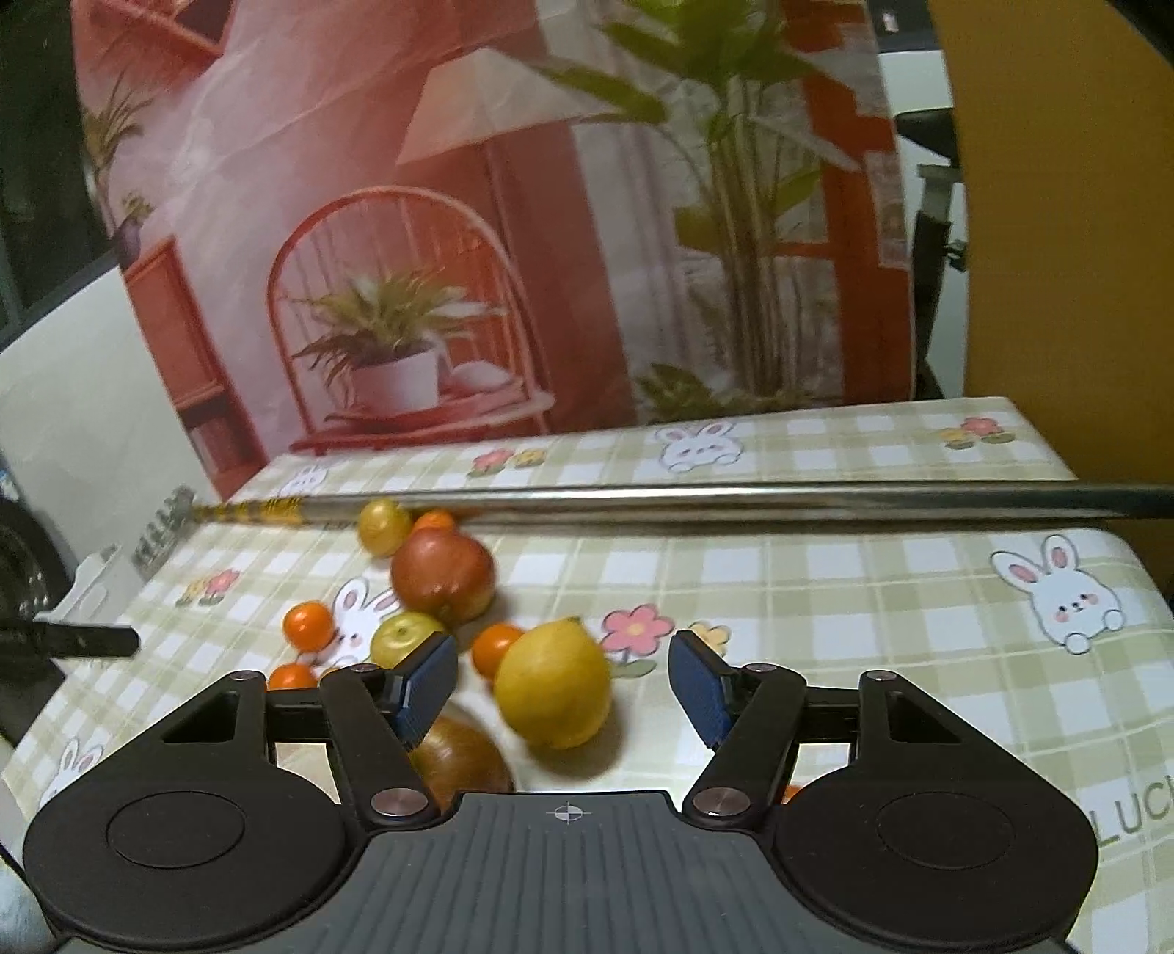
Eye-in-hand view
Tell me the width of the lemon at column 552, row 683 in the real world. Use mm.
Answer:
around 56 mm
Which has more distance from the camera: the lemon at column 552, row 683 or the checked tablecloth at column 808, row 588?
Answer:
the checked tablecloth
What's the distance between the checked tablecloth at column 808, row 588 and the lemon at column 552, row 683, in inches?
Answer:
around 6.5 in
